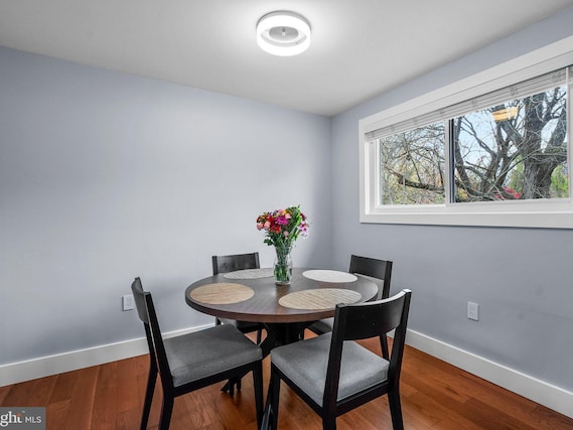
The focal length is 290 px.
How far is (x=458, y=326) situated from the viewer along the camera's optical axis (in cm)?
213

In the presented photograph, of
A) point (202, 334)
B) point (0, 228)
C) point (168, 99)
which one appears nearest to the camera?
point (202, 334)

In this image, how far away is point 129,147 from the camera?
2421 millimetres

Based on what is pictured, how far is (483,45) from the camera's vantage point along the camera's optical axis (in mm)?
1947

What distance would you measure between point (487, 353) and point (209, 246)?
7.60 ft

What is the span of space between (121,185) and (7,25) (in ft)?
3.69

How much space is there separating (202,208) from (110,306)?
3.44 feet

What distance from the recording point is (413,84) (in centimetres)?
246

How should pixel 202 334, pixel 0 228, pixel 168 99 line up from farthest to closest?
pixel 168 99
pixel 0 228
pixel 202 334

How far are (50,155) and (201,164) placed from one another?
41.8 inches

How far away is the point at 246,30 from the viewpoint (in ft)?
6.00

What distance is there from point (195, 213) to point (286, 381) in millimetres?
1756

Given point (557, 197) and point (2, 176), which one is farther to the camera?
point (2, 176)

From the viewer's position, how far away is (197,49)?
81.2 inches

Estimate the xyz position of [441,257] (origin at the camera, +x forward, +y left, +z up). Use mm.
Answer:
(2253, -1217, -331)

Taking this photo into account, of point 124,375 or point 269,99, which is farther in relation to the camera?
point 269,99

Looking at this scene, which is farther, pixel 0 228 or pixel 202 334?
pixel 0 228

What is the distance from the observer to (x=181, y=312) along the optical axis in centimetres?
263

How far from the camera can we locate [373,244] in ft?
9.40

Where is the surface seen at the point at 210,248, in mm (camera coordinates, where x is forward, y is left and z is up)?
(2747, 694, -307)

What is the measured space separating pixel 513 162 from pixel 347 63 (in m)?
1.37

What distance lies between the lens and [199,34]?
74.2 inches

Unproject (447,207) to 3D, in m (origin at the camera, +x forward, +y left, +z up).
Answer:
(2.31, -1.30, 0.06)
